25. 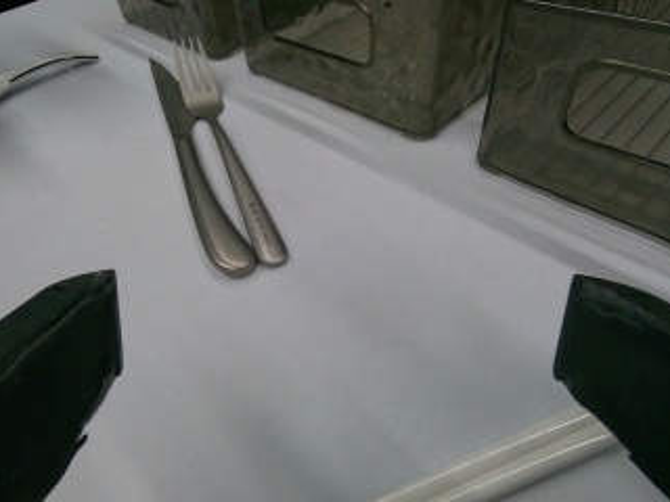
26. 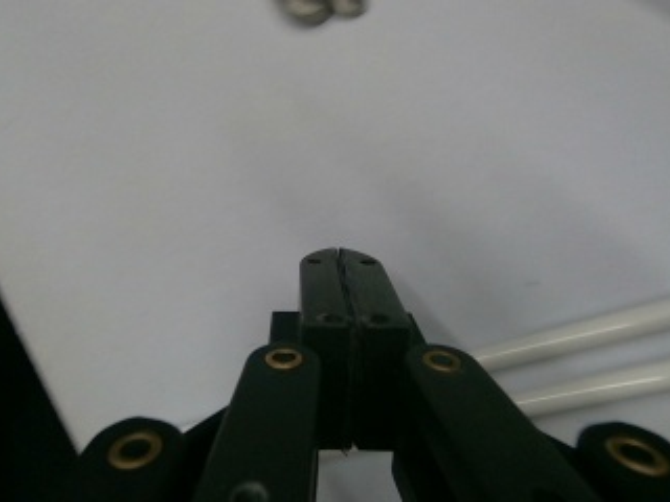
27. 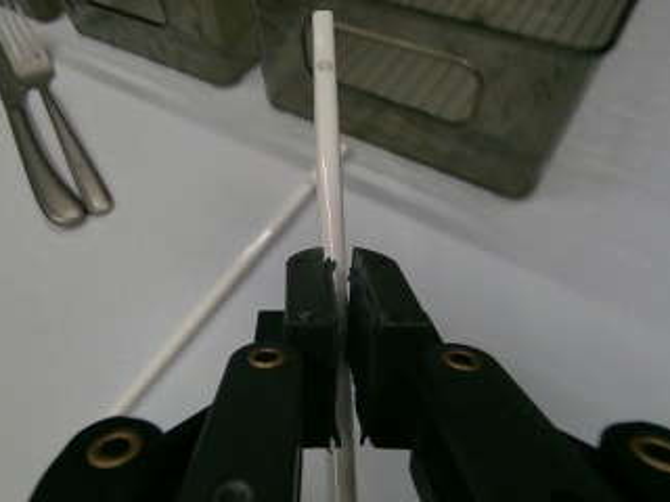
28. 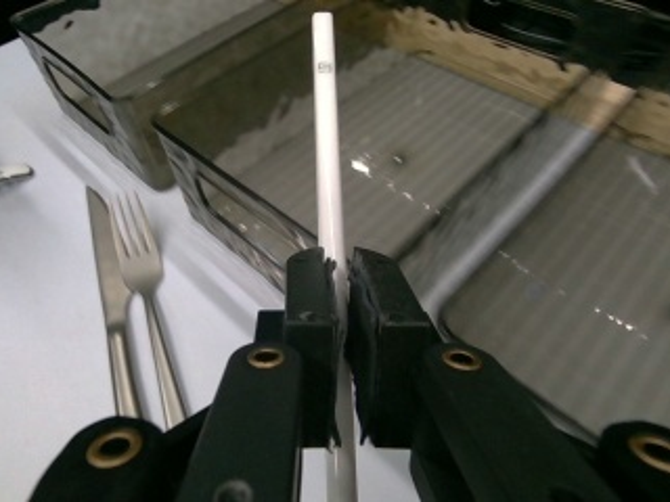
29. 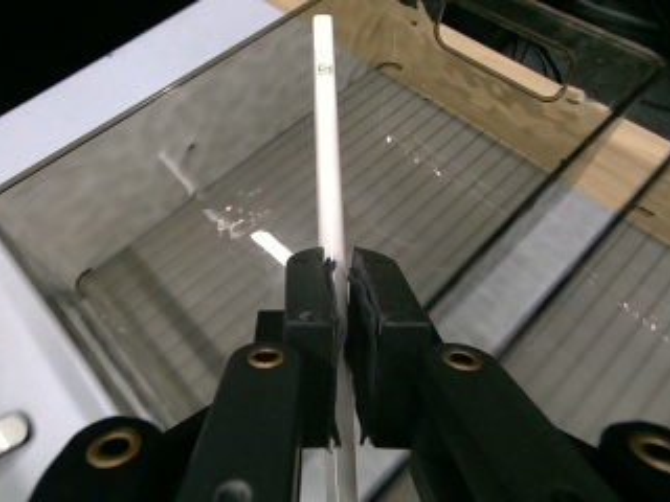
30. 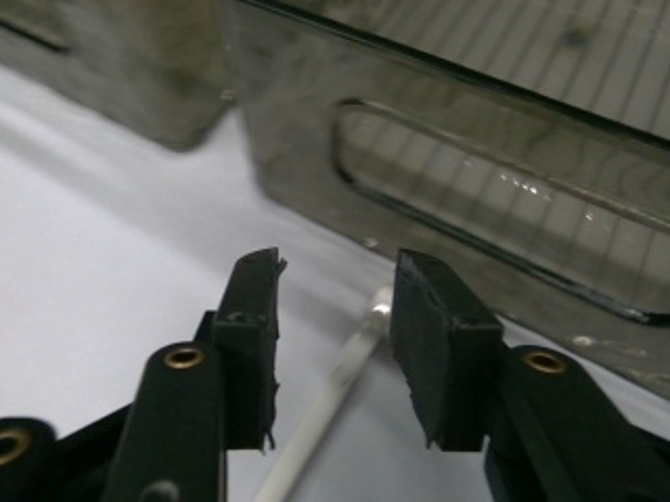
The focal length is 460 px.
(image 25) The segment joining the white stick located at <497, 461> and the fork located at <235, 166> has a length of 17cm.
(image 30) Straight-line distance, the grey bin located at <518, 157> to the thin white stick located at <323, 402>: 8cm.
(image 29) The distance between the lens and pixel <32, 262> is 18cm.
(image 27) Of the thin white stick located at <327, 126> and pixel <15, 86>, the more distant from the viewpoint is pixel <15, 86>.
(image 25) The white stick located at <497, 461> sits 13cm from the camera.
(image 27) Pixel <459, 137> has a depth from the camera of 21cm.
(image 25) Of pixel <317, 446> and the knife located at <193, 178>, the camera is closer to pixel <317, 446>.
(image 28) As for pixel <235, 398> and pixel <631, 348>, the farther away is pixel <631, 348>.
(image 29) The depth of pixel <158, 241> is 25cm.
